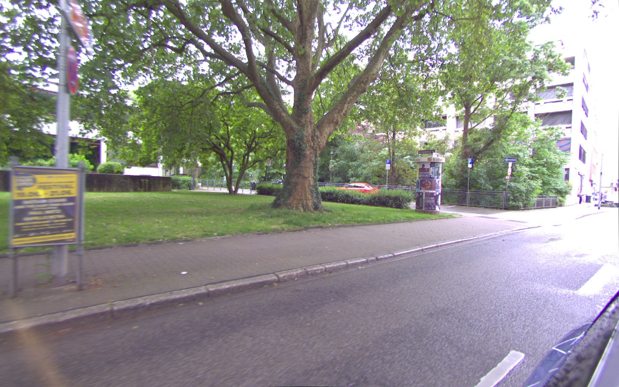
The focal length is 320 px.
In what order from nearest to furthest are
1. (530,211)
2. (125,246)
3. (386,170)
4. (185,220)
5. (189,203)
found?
1. (125,246)
2. (185,220)
3. (189,203)
4. (530,211)
5. (386,170)

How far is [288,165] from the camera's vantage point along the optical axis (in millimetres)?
12024

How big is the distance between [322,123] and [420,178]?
659cm

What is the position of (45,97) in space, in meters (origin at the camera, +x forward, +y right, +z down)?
(10.72, -8.71, -2.96)

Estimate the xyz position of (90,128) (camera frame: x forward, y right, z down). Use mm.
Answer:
(14343, -9622, -2631)

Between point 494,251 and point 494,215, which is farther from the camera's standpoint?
point 494,215

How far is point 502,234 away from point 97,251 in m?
11.7

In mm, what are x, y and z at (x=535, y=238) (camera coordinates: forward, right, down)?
(10004, 7188, 1473)

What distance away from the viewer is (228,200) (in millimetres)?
18467

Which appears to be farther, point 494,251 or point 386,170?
point 386,170

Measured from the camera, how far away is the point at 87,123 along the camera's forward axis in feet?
47.3

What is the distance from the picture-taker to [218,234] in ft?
25.8

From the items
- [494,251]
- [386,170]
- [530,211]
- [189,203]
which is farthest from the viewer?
[386,170]

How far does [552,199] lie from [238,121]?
26005 mm

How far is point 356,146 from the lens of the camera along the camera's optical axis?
3577 centimetres

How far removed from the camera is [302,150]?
11.7 m

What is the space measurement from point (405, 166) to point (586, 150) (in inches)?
1218

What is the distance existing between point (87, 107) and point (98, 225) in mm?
7706

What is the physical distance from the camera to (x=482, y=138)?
2557 centimetres

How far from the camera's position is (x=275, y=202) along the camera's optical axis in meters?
11.9

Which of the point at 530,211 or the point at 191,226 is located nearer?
the point at 191,226

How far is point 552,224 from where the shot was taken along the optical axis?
15600mm

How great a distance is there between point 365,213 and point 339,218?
208 cm
